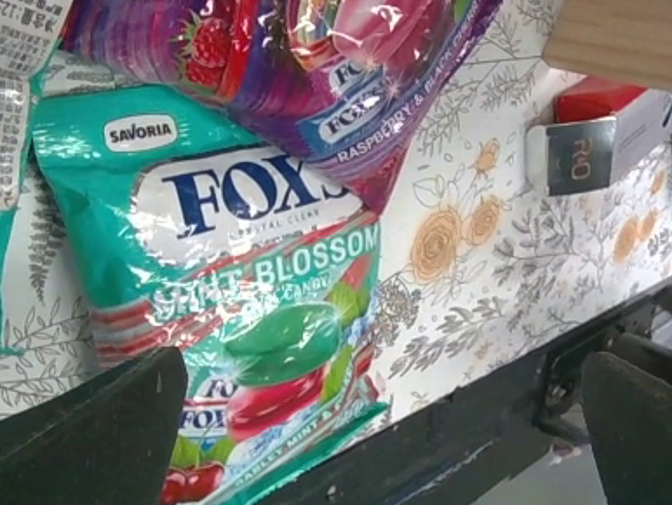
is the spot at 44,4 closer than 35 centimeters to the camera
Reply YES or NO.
YES.

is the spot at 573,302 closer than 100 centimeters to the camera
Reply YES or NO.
YES.

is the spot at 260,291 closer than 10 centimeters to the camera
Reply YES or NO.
NO.

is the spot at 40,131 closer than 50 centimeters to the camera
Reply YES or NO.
YES.

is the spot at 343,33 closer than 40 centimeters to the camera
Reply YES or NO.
YES.

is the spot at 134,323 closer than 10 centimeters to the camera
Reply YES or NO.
NO.

